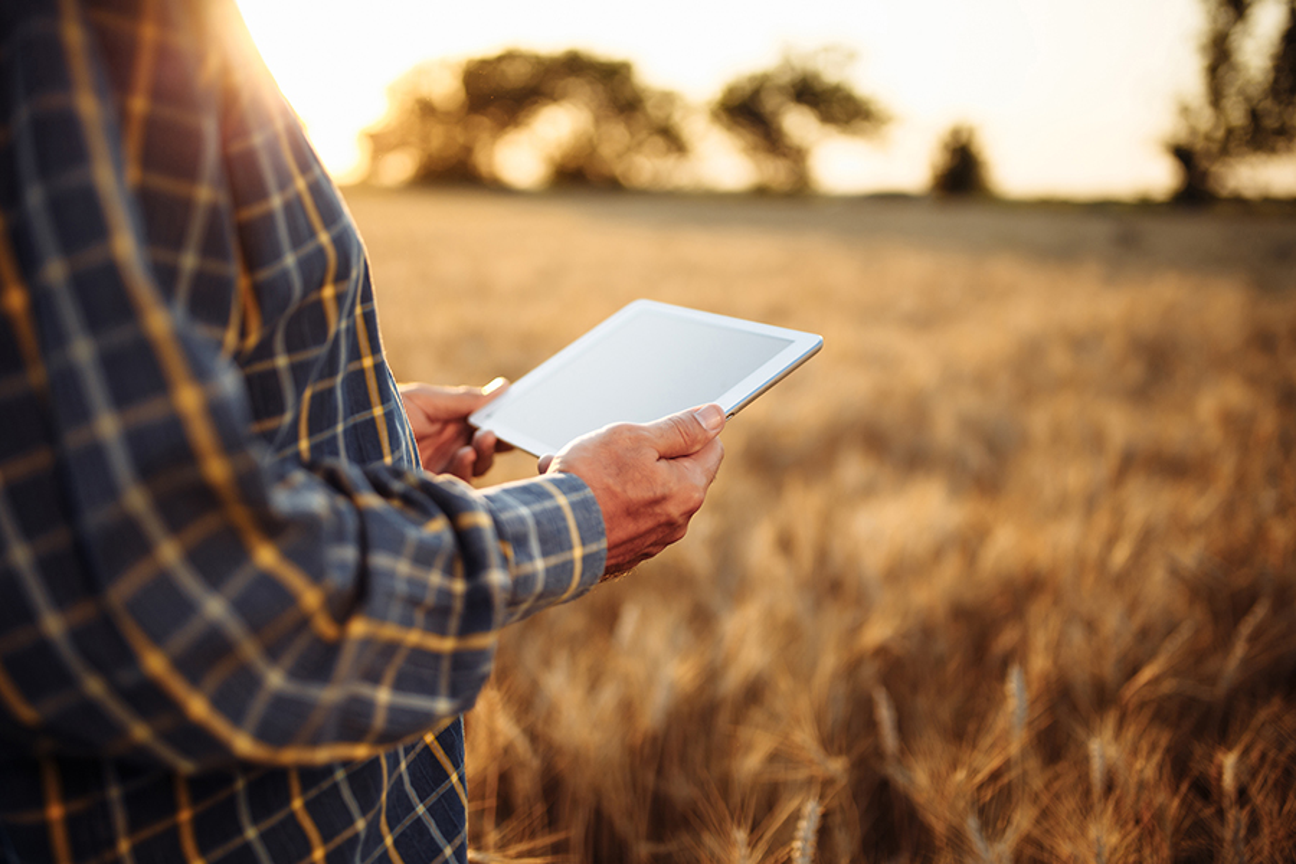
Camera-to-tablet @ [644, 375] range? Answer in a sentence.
The range from the camera to the tablet @ [644, 375] is 53.9 centimeters.

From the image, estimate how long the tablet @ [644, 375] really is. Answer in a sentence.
Judging from the image, the tablet @ [644, 375] is about 25.0 centimeters long.

